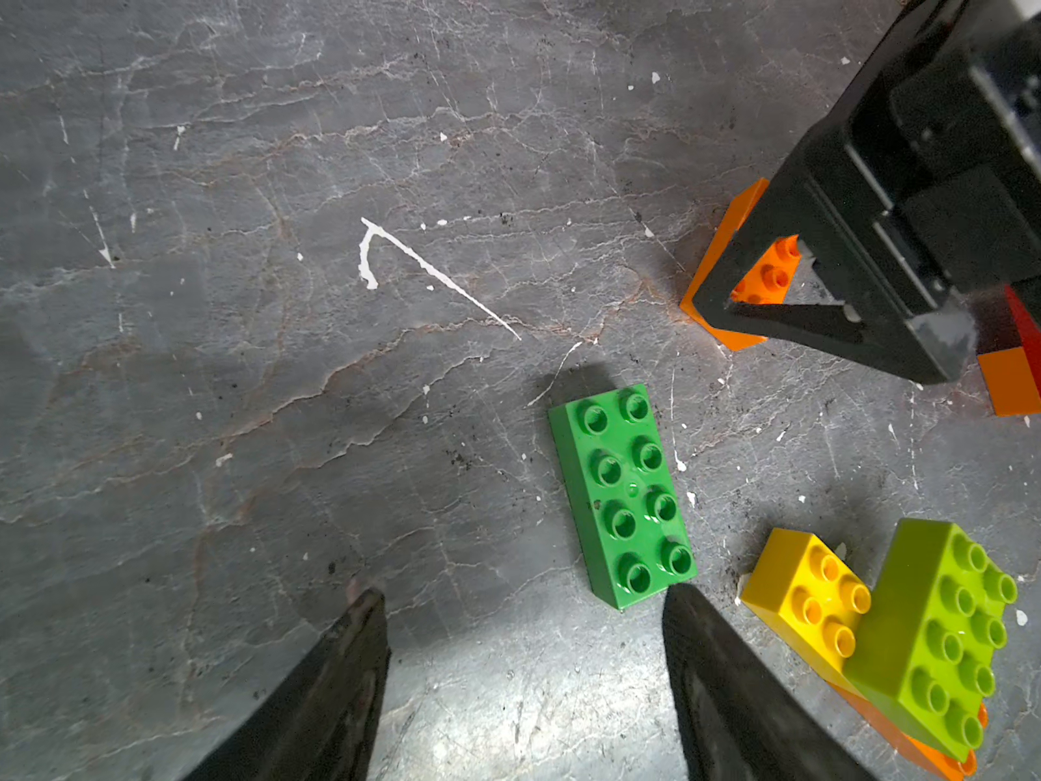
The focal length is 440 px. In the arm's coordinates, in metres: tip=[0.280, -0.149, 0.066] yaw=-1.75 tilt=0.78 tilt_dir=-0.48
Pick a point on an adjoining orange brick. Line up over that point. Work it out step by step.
Adjoining orange brick: pixel (1006, 367)
Going straight down, the gripper lands at: (485, 578)
Gap right in the picture ≈ 0.269 m
Gap up in the picture ≈ 0.083 m
Picture right, in the arm's axes = (cos(yaw), sin(yaw)) = (cos(-1.75), sin(-1.75)) = (-0.178, -0.984)
Picture up, in the arm's axes = (-sin(yaw), cos(yaw)) = (0.984, -0.178)
Move = gap right × picture right + gap up × picture up = 0.269 × (-0.178, -0.984) + 0.083 × (0.984, -0.178) = (0.034, -0.279) m
New position = tip + move = (0.280, -0.149) + (0.034, -0.279) = (0.314, -0.428) m
Distance to move = √(0.034² + (-0.279)²) = 0.281 m
Lined up already (within 0.02 m)? 0.281 ≥ 0.02, so no
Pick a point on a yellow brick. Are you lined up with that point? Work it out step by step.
Yellow brick: pixel (806, 595)
Going straight down, the gripper lands at: (485, 578)
Gap right in the picture ≈ 0.110 m
Gap up in the picture ≈ -0.007 m
Picture right, in the arm's axes = (cos(yaw), sin(yaw)) = (cos(-1.75), sin(-1.75)) = (-0.178, -0.984)
Picture up, in the arm's axes = (-sin(yaw), cos(yaw)) = (0.984, -0.178)
Move = gap right × picture right + gap up × picture up = 0.110 × (-0.178, -0.984) + (-0.007) × (0.984, -0.178) = (-0.026, -0.107) m
New position = tip + move = (0.280, -0.149) + (-0.026, -0.107) = (0.254, -0.256) m
Distance to move = √((-0.026)² + (-0.107)²) = 0.110 m
Lined up (within 0.02 m)? 0.110 ≥ 0.02, so no
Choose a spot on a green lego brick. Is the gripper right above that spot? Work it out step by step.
Green lego brick: pixel (619, 486)
Going straight down, the gripper lands at: (485, 578)
Gap right in the picture ≈ 0.041 m
Gap up in the picture ≈ 0.027 m
Picture right, in the arm's axes = (cos(yaw), sin(yaw)) = (cos(-1.75), sin(-1.75)) = (-0.178, -0.984)
Picture up, in the arm's axes = (-sin(yaw), cos(yaw)) = (0.984, -0.178)
Move = gap right × picture right + gap up × picture up = 0.041 × (-0.178, -0.984) + 0.027 × (0.984, -0.178) = (0.019, -0.045) m
New position = tip + move = (0.280, -0.149) + (0.019, -0.045) = (0.299, -0.194) m
Distance to move = √(0.019² + (-0.045)²) = 0.049 m
Lined up (within 0.02 m)? 0.049 ≥ 0.02, so no
